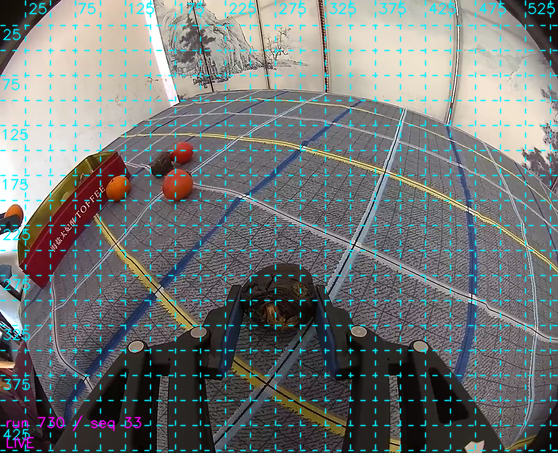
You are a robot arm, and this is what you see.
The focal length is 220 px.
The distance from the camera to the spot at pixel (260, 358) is 10.5 centimeters.
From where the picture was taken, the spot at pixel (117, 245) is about 17.6 centimeters away.
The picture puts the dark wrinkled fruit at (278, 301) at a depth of 9.7 centimeters.
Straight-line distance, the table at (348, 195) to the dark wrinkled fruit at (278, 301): 12.7 centimeters.
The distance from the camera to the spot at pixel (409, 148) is 23.9 centimeters.
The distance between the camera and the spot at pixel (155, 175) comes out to 24.4 centimeters.
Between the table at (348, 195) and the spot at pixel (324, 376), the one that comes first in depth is the spot at pixel (324, 376).
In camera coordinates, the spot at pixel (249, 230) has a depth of 16.8 centimeters.
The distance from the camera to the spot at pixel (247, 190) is 20.2 centimeters.
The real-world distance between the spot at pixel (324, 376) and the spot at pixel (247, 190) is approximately 16.9 centimeters.
